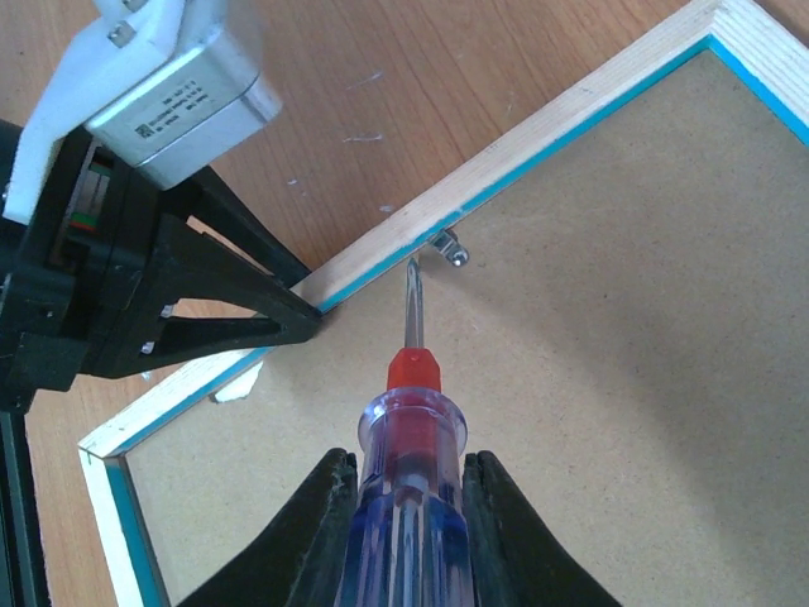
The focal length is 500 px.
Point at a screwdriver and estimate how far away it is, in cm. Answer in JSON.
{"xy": [408, 538], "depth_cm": 7.4}
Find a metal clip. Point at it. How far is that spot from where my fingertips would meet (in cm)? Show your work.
Where the fingertips would meet: at (411, 469), depth ≈ 9.6 cm
Metal clip: at (453, 252), depth ≈ 19.8 cm
Forward = object depth - fingertip depth = 19.8 - 9.6 = 10.2 cm
Right of the fingertips ≈ 1.8 cm
Down from the fingertips ≈ -5.2 cm
Distance = √(forward² + right² + down²) = √(10.2² + 1.8² + (-5.2)²) = 11.6 cm
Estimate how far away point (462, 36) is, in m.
0.220
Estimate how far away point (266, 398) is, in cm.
22.2
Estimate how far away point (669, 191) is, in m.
0.174
